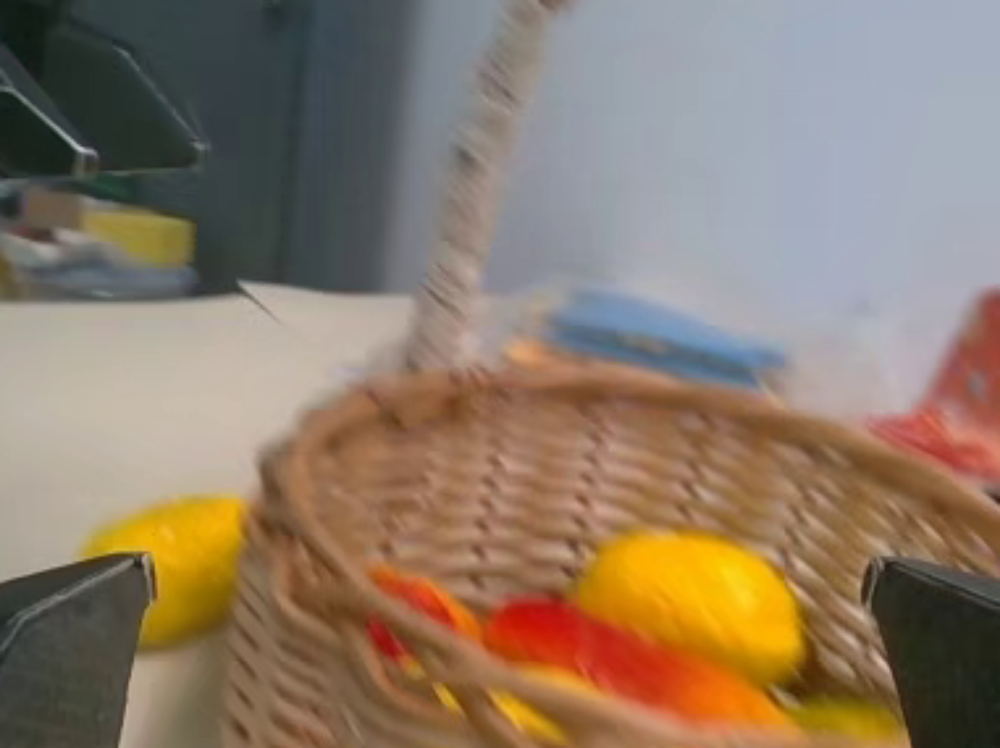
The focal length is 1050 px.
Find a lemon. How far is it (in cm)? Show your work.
Location: (702, 594)
Edge pixels: (599, 553), (803, 636)
Apparent size = sqrt((803 - 599)**2 + (636 - 553)**2) = 220 px
Real size ~ 6.7 cm
Distance from the camera = focal length * real size / apparent size = 1050 * 6.7 / 220 = 32.0 cm
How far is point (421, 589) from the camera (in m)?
0.29
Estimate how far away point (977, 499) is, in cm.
28.3
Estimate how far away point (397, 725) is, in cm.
18.5
